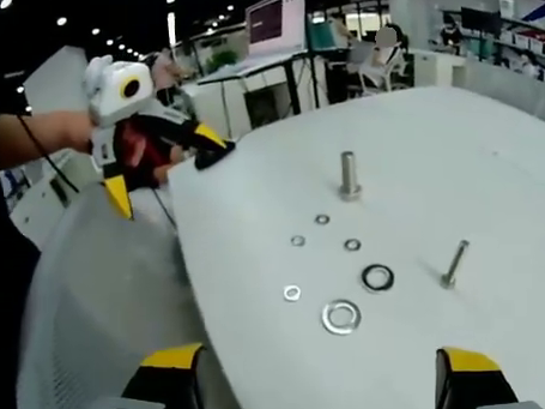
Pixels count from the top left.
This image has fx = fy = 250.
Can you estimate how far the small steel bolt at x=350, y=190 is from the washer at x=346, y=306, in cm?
16.8
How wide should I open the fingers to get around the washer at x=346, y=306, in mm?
37
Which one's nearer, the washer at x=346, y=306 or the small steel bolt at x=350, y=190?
washer
